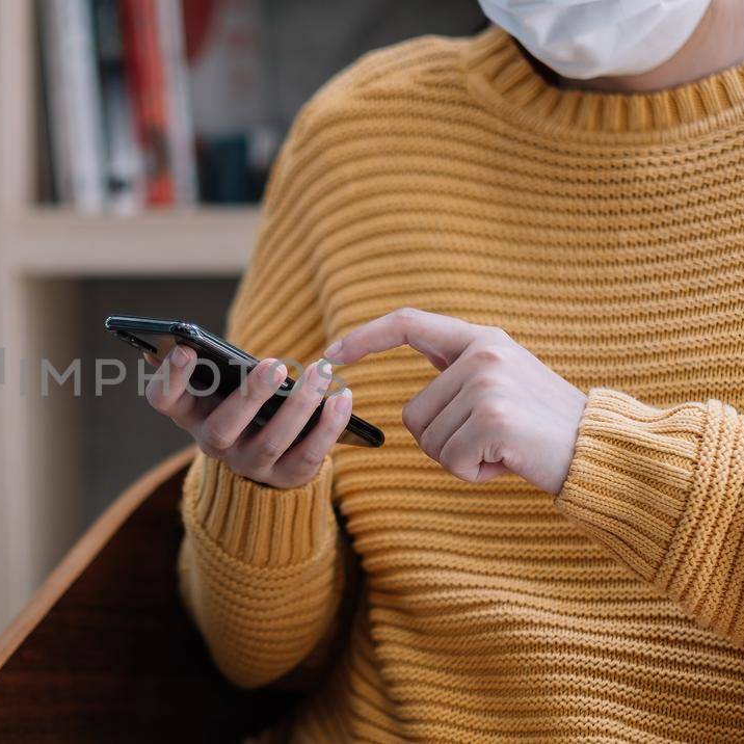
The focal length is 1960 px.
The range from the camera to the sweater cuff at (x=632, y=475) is 38.9 inches.
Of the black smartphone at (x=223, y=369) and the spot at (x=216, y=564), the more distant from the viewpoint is the spot at (x=216, y=564).
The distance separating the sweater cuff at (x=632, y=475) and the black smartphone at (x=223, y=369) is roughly 8.4 inches.
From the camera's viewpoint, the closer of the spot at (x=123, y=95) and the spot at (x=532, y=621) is the spot at (x=532, y=621).
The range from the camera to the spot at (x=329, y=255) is 47.8 inches.
